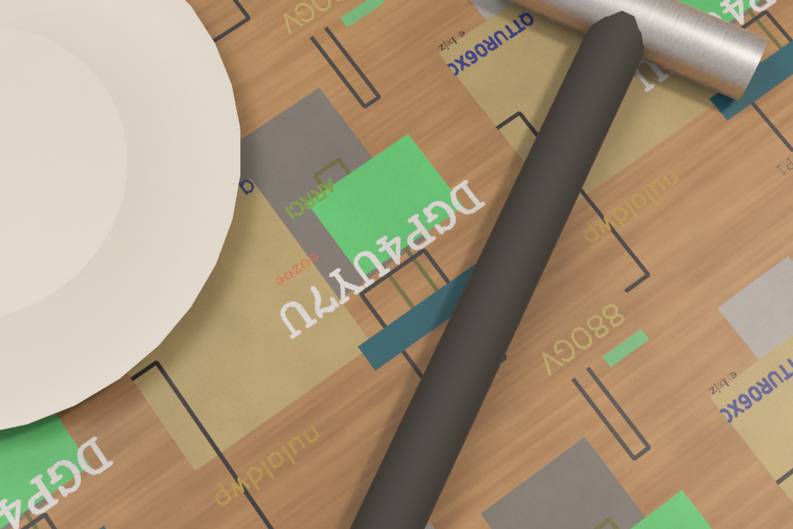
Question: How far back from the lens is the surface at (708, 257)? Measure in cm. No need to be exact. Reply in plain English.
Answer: Its depth is about 55cm.

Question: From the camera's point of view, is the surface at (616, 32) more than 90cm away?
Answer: No

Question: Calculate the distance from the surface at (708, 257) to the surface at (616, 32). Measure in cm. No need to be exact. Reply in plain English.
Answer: About 10cm apart.

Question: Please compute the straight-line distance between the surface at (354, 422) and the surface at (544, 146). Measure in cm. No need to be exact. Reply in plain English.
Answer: The distance is about 13cm.

